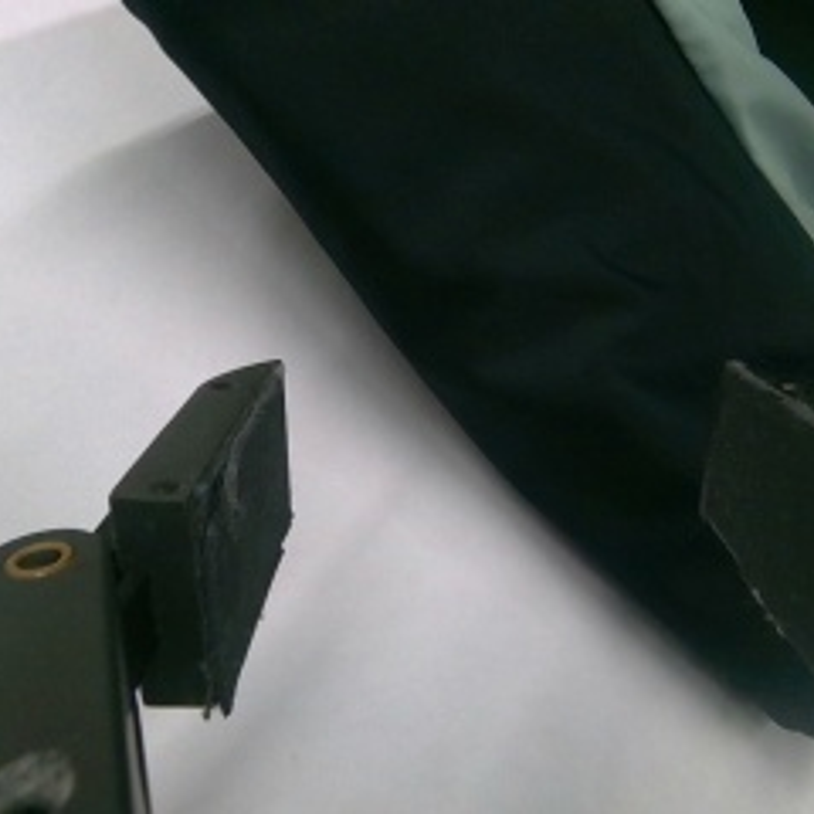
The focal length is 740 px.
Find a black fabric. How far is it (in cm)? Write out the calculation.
Pixel: (490, 140)
Opposite edges: (445, 400), (749, 161)
Apparent size = sqrt((749 - 445)^2 + (400 - 161)^2) = 387 px
Real size ≈ 9.3 cm
Distance = focal length * real size / apparent size = 740 * 9.3 / 387 = 17.8 cm
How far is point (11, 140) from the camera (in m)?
0.201
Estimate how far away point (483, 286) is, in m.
0.175
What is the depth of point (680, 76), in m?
0.172
